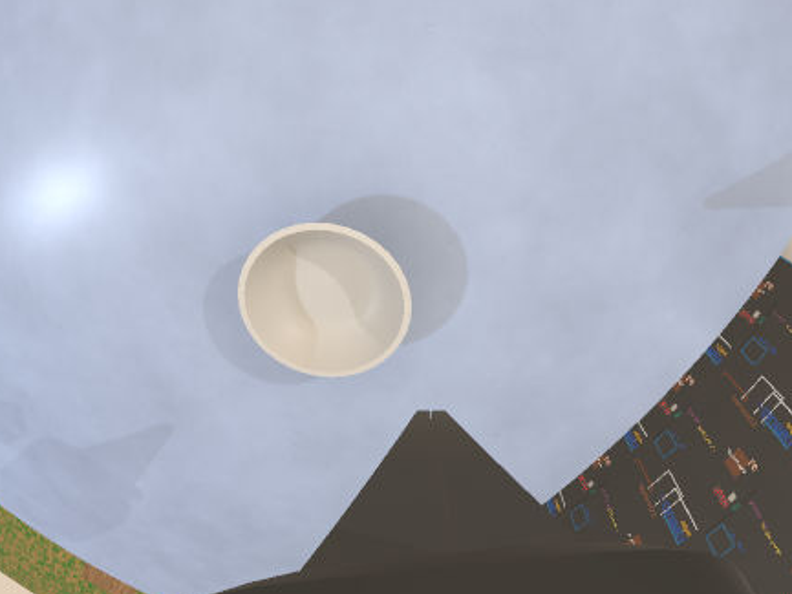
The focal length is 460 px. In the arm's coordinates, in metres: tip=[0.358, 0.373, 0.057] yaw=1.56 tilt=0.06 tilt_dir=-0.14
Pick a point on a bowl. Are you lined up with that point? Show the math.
Bowl: pixel (324, 300)
Going straight down, the gripper lands at: (417, 251)
Offset right in the picture ≈ -0.042 m
Offset up in the picture ≈ -0.024 m
Picture right, in the arm's axes = (cos(yaw), sin(yaw)) = (cos(1.56), sin(1.56)) = (0.011, 1.000)
Picture up, in the arm's axes = (-sin(yaw), cos(yaw)) = (-1.000, 0.011)
Move = offset right * picture right + offset up * picture up = -0.042 * (0.011, 1.000) + (-0.024) * (-1.000, 0.011) = (0.024, -0.042) m
Goal = tip + move = (0.358, 0.373) + (0.024, -0.042) = (0.382, 0.331) m
Length of the move = sqrt(0.024^2 + (-0.042)^2) = 0.048 m
Lined up (within 0.02 m)? 0.048 >= 0.02, so no
